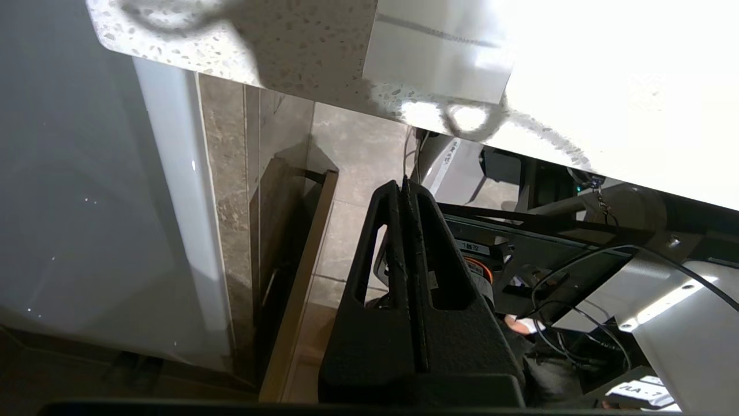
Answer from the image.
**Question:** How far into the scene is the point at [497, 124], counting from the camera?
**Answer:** Estimated at 20.0 cm.

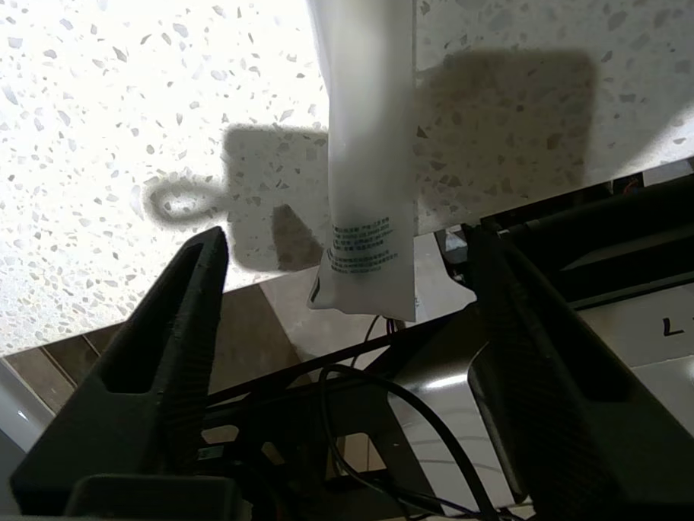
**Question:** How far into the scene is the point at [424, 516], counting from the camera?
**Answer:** Estimated at 36.5 cm.

